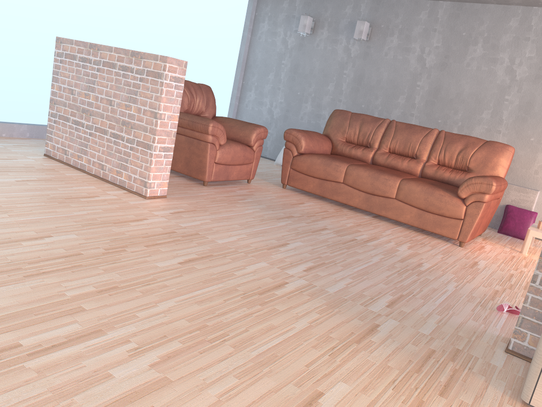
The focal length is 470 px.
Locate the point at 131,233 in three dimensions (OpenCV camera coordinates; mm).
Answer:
(-815, 178, 2743)

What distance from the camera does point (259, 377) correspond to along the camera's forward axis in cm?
161

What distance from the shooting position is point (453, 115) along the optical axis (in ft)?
18.8

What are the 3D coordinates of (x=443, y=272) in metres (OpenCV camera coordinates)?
(1.20, 0.48, 3.28)

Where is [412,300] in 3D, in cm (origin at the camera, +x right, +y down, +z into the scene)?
(79, 54, 262)

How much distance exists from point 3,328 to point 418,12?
19.2 feet

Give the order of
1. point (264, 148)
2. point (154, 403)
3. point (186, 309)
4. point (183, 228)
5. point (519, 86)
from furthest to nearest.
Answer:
1. point (264, 148)
2. point (519, 86)
3. point (183, 228)
4. point (186, 309)
5. point (154, 403)

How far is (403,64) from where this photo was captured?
6.05 meters

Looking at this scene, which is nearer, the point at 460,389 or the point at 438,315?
the point at 460,389

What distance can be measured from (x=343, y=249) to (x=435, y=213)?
1334 mm

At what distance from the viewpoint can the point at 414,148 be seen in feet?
16.4

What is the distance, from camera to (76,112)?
3982 millimetres

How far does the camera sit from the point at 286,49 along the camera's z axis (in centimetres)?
701

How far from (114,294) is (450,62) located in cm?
515

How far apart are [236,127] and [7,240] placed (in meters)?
2.95

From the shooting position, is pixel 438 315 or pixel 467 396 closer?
pixel 467 396

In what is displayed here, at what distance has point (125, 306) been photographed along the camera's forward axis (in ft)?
6.24

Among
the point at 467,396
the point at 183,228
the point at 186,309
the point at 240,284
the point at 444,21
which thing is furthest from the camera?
the point at 444,21

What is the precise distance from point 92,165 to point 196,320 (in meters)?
2.45

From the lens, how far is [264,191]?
4779 millimetres

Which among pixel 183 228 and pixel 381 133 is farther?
pixel 381 133

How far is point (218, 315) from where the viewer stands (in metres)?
1.99

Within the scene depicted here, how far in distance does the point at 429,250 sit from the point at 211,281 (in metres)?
2.16
